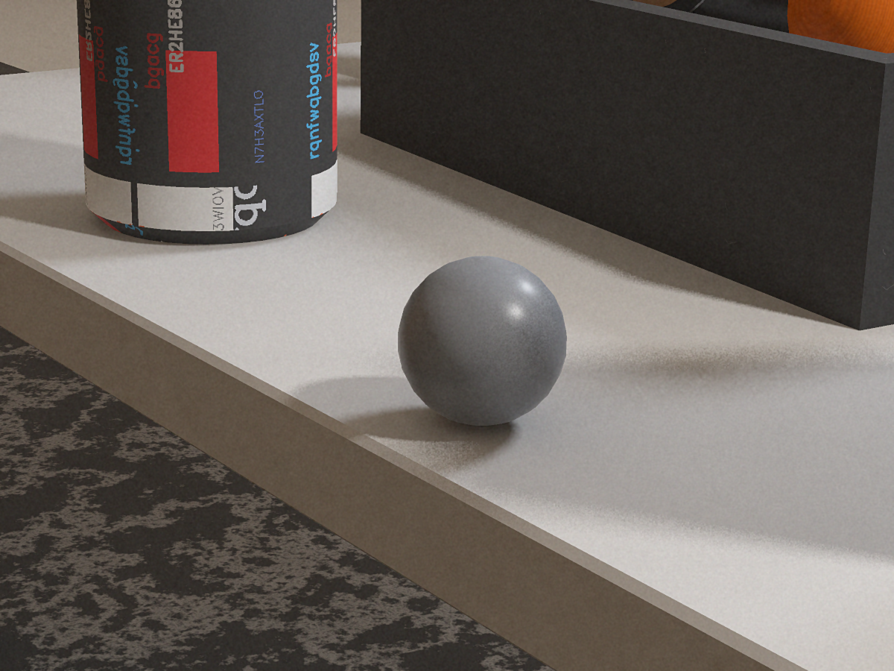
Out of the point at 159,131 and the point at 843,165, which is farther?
the point at 159,131

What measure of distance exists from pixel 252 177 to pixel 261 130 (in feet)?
0.050

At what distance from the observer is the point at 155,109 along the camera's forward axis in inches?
21.49

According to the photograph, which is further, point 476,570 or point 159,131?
point 159,131

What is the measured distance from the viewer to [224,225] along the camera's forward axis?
557 mm

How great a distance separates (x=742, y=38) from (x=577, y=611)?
0.226 metres

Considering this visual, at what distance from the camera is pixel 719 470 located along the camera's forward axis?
1.285ft

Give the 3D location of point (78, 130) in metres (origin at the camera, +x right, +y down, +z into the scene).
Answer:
(-0.153, -0.085, 0.729)

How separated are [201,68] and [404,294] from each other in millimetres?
97

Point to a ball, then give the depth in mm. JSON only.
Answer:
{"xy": [482, 341], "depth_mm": 392}

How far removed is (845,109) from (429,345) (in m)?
0.157

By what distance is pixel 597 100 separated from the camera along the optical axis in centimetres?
58.5

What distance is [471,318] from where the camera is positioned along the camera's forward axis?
39.3 cm

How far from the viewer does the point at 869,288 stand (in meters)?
0.489

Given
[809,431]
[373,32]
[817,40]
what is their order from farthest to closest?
[373,32] > [817,40] > [809,431]

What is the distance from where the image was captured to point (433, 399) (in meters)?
0.403

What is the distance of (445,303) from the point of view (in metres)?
0.397

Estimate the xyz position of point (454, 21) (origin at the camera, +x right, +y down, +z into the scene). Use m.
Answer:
(0.003, -0.118, 0.658)
